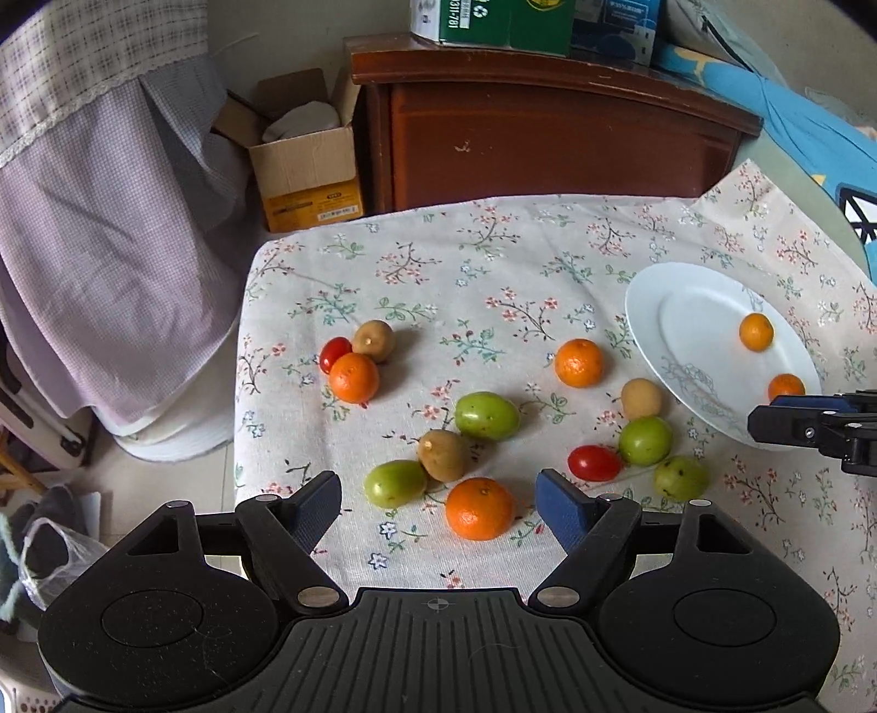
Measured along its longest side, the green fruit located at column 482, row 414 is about 3.6 centimetres.
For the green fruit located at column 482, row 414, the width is 2.5 centimetres.
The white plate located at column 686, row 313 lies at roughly 30.3 centimetres from the camera.
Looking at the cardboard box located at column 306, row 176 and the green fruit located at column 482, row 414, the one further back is the cardboard box.
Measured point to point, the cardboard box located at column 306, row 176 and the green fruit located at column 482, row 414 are 38.3 centimetres apart.
